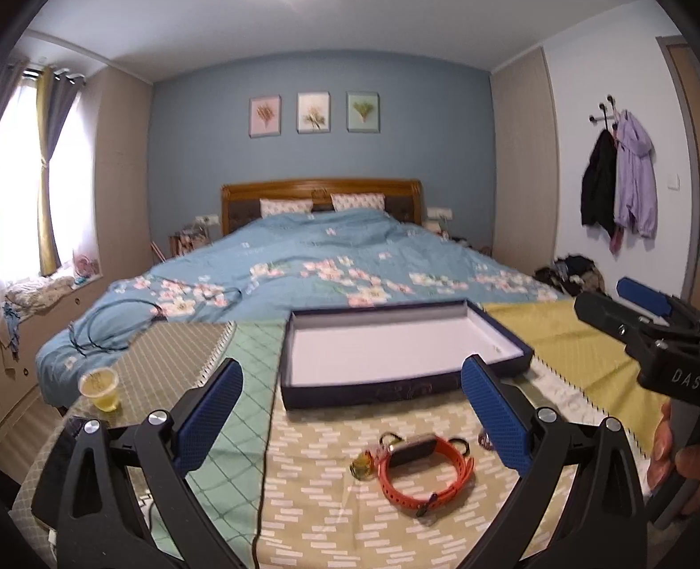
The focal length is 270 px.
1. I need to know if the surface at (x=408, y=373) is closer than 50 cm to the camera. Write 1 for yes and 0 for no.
1
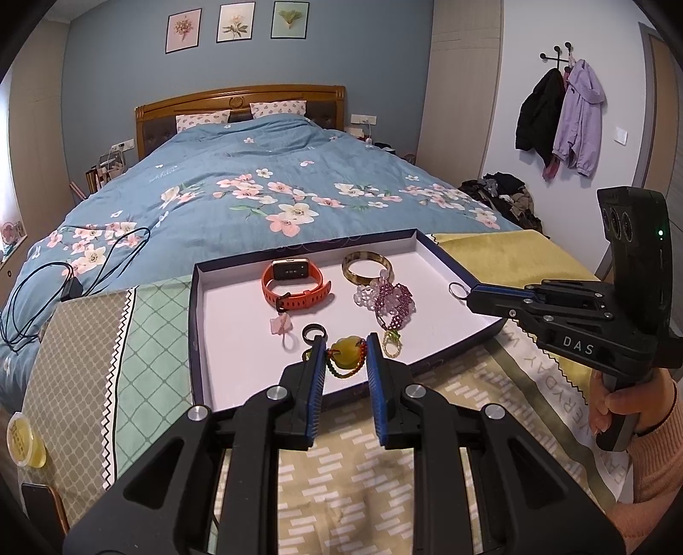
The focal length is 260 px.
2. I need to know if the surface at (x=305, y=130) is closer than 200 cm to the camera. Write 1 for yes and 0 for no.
1
